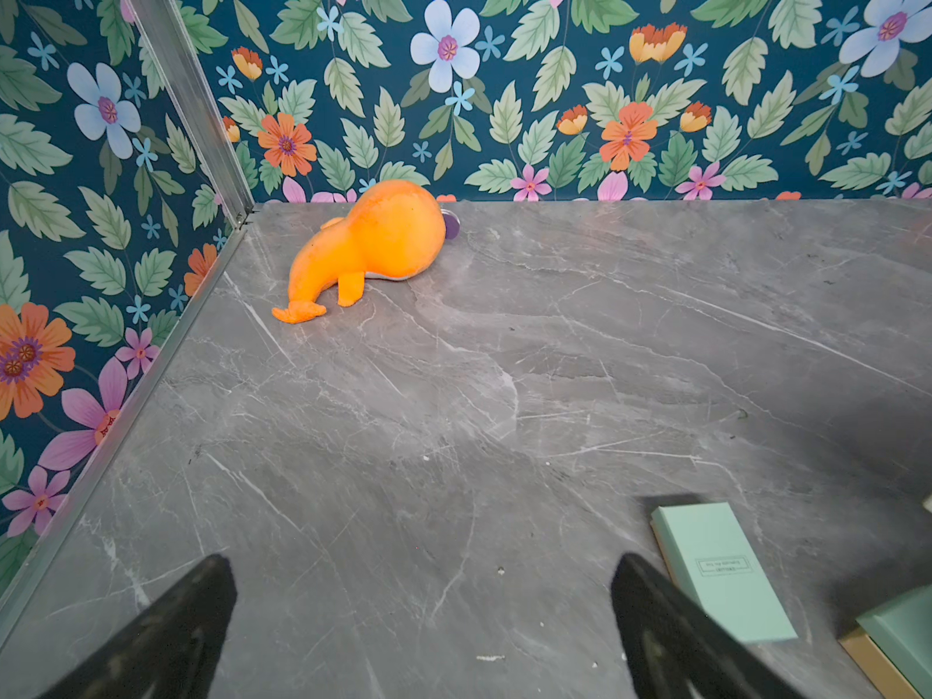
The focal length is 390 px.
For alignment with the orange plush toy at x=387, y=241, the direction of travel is left.
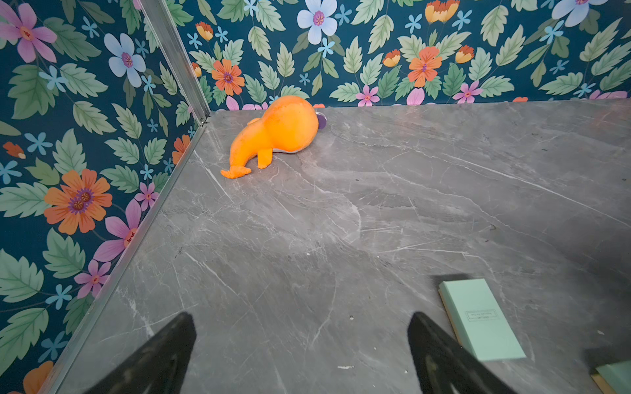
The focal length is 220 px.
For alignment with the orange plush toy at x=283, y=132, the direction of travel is left.
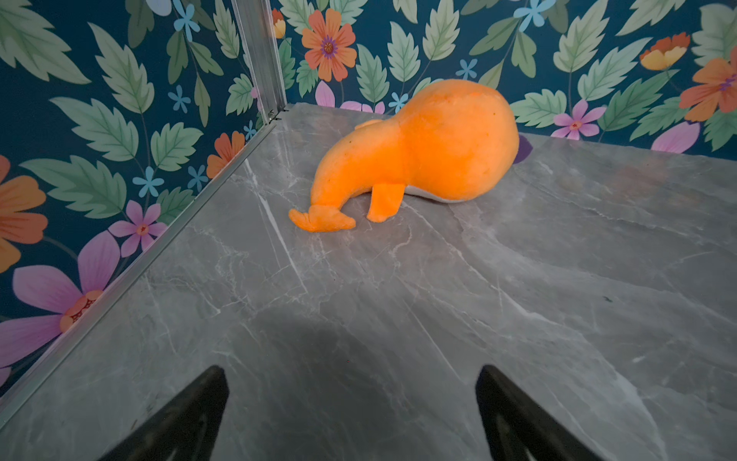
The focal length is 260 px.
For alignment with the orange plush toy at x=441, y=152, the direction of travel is right.
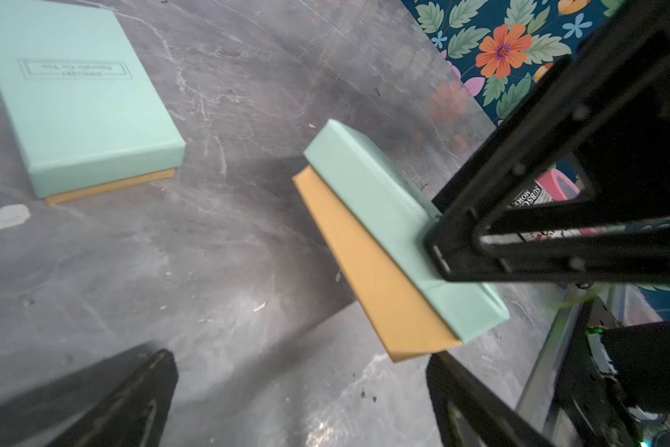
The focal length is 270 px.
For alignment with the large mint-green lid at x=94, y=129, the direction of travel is left.
